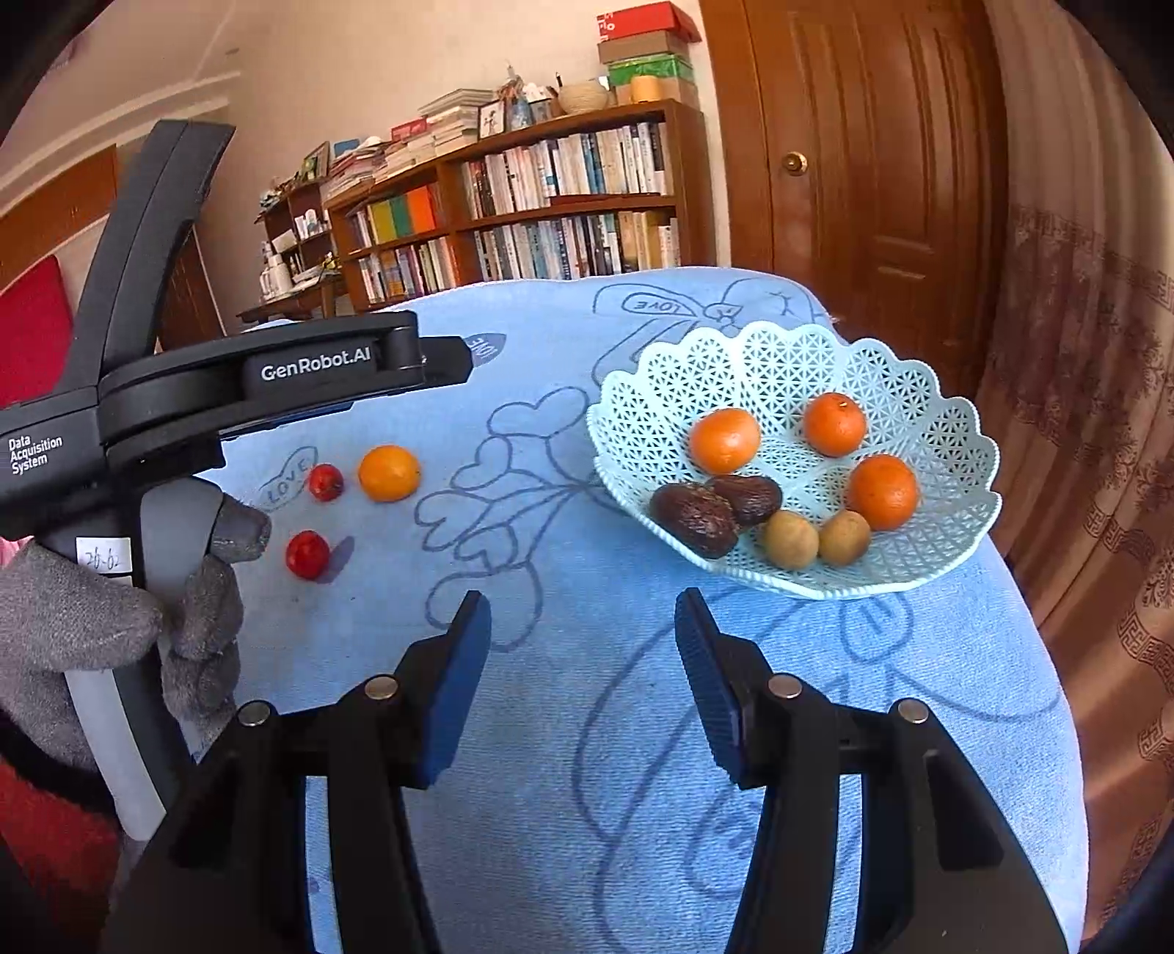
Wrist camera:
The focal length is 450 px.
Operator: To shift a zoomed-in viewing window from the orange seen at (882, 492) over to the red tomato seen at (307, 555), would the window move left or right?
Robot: left
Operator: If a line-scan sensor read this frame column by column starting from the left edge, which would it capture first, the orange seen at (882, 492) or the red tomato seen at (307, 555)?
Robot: the red tomato
